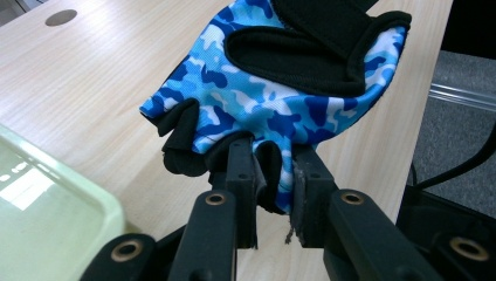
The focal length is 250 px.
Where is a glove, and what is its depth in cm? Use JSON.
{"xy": [283, 74], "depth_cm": 8.9}
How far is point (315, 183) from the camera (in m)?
0.07
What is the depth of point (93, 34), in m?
0.35
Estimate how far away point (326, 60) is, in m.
0.09
